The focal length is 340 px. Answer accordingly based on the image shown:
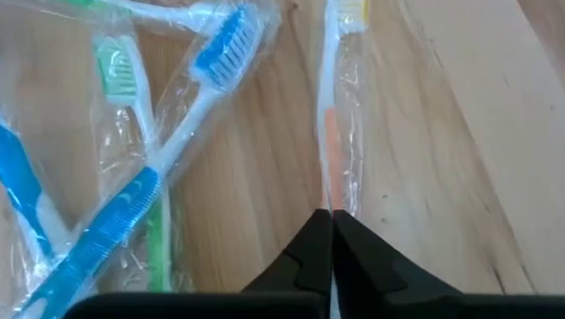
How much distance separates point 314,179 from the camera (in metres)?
0.126

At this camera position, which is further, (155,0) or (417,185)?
(155,0)

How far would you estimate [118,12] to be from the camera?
0.151m

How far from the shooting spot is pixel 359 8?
0.483 ft

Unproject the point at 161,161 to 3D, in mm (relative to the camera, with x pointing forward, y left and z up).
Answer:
(125, 44, -1)

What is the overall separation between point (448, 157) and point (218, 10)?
111 mm

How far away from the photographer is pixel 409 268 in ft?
0.217

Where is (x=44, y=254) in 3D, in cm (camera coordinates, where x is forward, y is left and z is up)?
(11.6, 8.0, -3.2)

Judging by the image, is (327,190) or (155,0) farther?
(155,0)

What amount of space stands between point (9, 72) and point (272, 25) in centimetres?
11.3

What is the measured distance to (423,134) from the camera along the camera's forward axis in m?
0.128

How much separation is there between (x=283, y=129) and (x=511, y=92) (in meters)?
0.092

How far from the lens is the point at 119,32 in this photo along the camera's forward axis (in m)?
0.150

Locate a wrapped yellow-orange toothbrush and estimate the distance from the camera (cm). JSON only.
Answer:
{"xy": [338, 112], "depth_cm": 13.3}

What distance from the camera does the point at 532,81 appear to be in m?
0.132

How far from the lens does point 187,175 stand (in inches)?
5.11

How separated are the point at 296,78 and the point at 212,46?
0.038m
